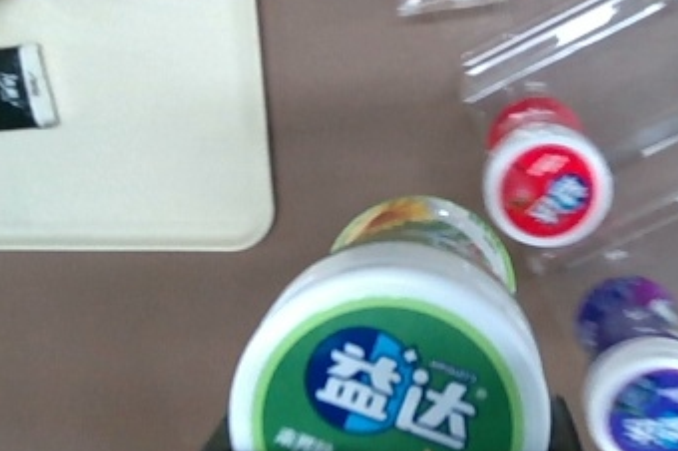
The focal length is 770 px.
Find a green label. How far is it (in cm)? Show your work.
Pixel: (389, 420)
Opposite edges: (256, 425), (523, 425)
Span in pixels = 523 - 256 = 267 px
Actual span ≈ 4.4 cm
Depth = focal length × actual span / span in pixels = 770 × 4.4 / 267 = 12.7 cm
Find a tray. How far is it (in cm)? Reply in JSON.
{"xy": [154, 156], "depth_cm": 53.1}
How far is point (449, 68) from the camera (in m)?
0.507
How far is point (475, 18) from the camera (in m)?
0.496
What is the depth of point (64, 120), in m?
0.527
